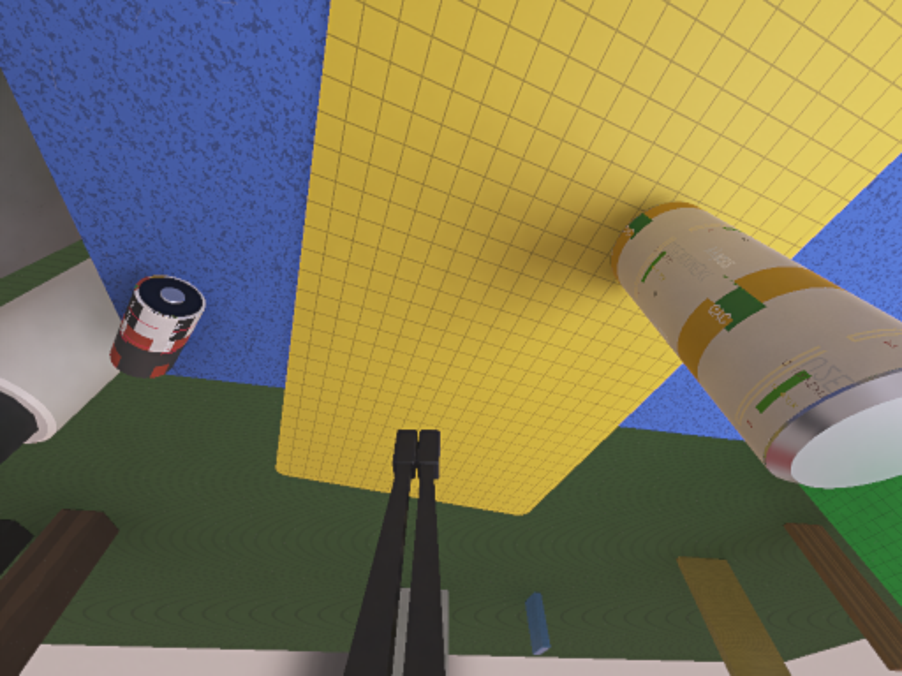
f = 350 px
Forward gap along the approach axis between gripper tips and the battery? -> 0.073 m
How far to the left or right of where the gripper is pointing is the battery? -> left by 0.152 m
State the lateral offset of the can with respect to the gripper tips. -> right by 0.110 m
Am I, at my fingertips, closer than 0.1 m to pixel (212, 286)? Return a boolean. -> false
